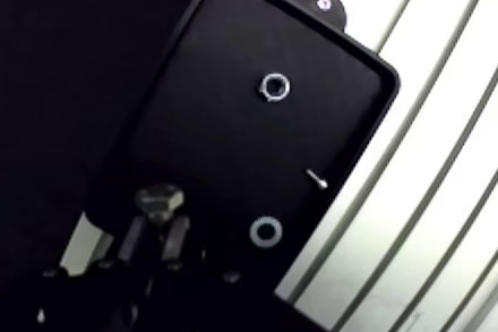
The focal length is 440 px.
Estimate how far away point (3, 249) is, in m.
1.34
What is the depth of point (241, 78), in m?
0.29
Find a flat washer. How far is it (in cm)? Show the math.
Pixel: (266, 231)
Edges: (249, 232), (282, 232)
Span in pixels = 282 - 249 = 33 px
Real span ≈ 2.4 cm
Depth = focal length * real span / span in pixels = 440 * 2.4 / 33 = 32.0 cm
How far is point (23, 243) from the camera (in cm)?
133.3
